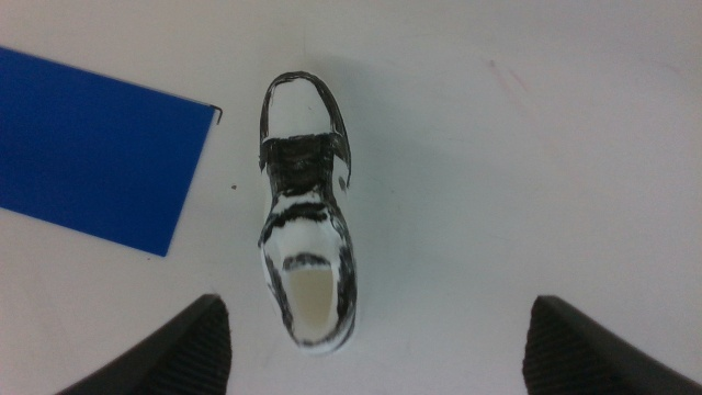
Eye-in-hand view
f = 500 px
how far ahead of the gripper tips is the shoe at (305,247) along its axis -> approx. 113 mm
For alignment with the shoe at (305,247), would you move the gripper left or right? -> left
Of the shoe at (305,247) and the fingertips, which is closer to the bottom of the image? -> the fingertips
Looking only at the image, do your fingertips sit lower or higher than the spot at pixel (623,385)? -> higher
